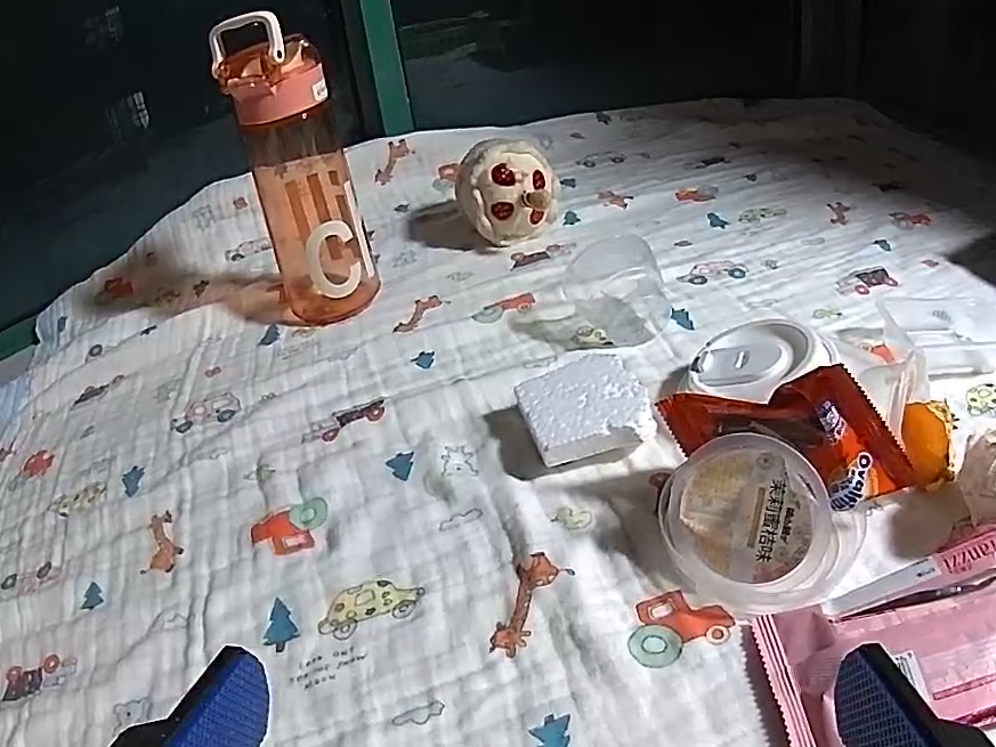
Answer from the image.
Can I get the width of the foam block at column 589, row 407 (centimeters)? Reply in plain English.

The width across the foam block at column 589, row 407 works out to 6.3 centimeters.

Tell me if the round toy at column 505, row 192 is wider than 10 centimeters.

no

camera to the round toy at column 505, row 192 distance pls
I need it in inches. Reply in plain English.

The depth of the round toy at column 505, row 192 is 20.8 inches.

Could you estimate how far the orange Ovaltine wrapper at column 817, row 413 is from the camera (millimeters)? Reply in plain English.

The z-distance from the camera to the orange Ovaltine wrapper at column 817, row 413 is 262 millimeters.

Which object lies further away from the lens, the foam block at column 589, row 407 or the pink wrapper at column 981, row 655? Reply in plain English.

When the foam block at column 589, row 407 and the pink wrapper at column 981, row 655 are compared by camera distance, the farther is the foam block.

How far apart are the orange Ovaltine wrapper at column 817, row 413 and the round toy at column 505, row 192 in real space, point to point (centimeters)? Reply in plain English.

Taking depth into account, the orange Ovaltine wrapper at column 817, row 413 and the round toy at column 505, row 192 are 35.6 centimeters apart.

